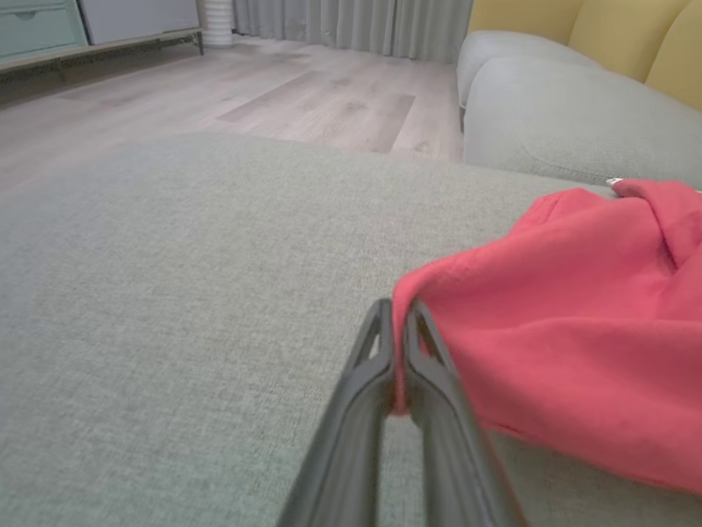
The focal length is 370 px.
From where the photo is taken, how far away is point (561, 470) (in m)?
0.121

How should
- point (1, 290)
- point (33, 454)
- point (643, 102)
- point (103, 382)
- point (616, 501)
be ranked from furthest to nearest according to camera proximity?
point (643, 102)
point (1, 290)
point (103, 382)
point (33, 454)
point (616, 501)

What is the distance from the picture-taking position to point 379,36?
10.630 feet

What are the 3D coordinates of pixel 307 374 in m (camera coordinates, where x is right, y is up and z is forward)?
(-0.018, -0.045, 0.154)

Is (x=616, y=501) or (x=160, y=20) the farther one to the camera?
(x=160, y=20)

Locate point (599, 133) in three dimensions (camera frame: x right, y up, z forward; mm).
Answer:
(389, 206, 547)

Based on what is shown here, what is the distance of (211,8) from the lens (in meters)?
2.686

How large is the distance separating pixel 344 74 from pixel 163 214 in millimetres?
2513

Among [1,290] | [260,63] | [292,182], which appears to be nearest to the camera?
[1,290]

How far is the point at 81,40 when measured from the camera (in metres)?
1.764

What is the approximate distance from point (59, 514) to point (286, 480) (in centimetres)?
7.0

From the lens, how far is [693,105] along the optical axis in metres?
0.939

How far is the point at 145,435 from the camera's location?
13.7 cm

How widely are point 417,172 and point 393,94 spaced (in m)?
2.026

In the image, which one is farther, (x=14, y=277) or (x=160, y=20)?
(x=160, y=20)

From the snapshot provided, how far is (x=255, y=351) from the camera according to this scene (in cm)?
16.4

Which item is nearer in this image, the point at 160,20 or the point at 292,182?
the point at 292,182

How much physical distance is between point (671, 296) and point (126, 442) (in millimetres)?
241

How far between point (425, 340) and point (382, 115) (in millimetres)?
1841

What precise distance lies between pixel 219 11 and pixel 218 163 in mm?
3025

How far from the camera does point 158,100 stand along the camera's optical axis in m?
1.720

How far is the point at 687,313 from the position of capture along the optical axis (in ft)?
0.498

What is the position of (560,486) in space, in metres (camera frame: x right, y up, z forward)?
(0.072, -0.078, 0.117)
